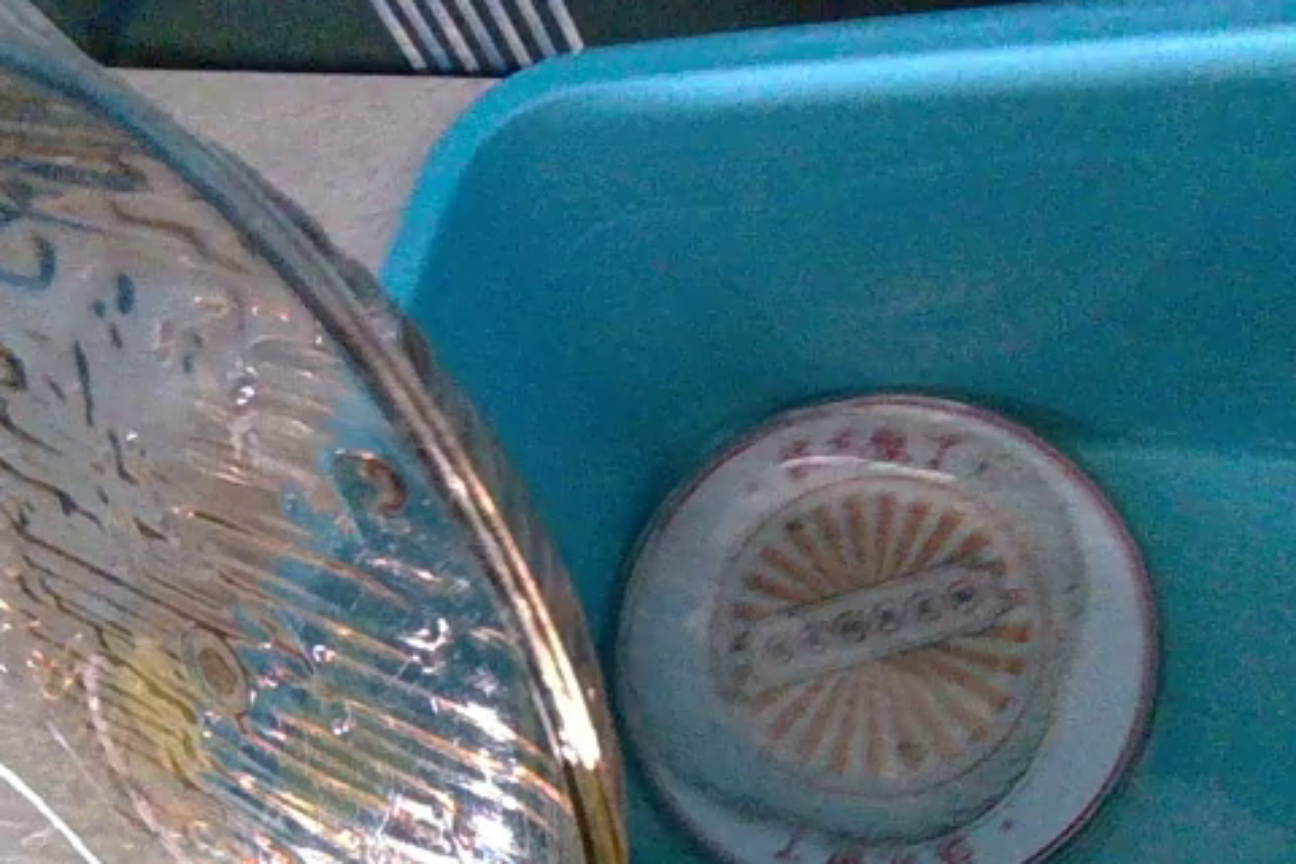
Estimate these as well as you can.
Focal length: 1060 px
(1) For my lab report, what is the width of the round white plate seen at (889, 657)? Answer in m. Number only.
Solution: 0.171
(2) I'm trying to tell which is farther from the camera, the held plate seen at (144, 508) or the round white plate seen at (889, 657).
Solution: round white plate
